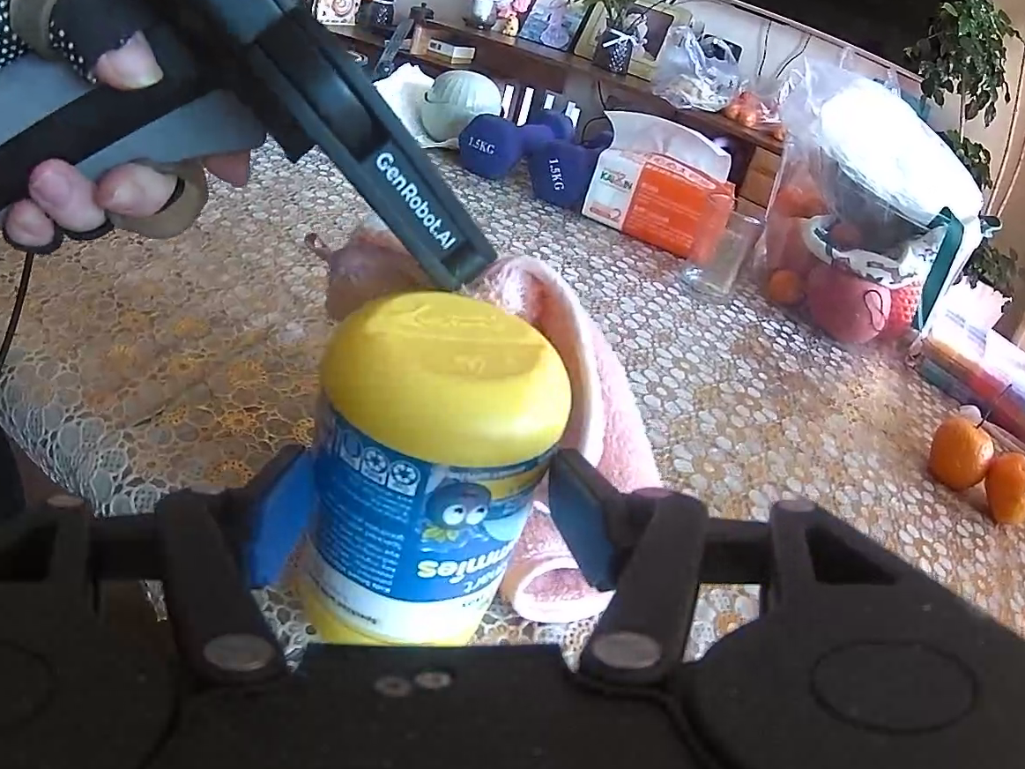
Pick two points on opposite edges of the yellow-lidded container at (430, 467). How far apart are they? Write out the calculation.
True size ≈ 4.6 cm
Opposite edges: (314, 455), (534, 491)
Size in the image = √((534 − 314)² + (491 − 455)²) = 223 px
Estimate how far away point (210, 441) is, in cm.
26.0
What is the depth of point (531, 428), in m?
0.12
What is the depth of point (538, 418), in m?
0.12
